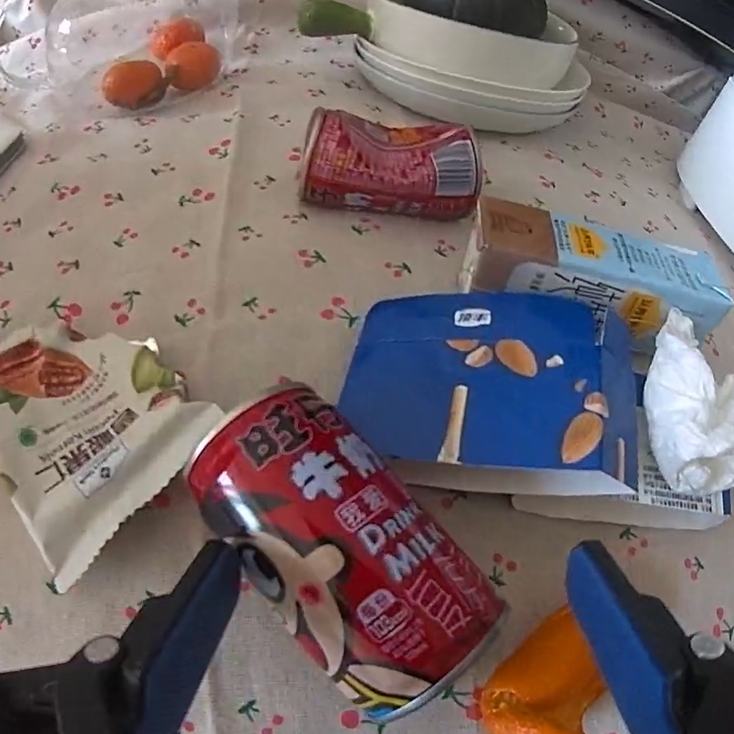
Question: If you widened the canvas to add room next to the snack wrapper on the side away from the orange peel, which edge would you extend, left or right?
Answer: Left.

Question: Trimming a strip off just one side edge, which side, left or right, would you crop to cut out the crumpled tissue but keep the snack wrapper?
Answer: Right.

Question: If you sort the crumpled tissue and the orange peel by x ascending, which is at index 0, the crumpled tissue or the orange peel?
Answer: The orange peel.

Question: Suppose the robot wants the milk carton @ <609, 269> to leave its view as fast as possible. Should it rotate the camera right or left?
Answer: Left.

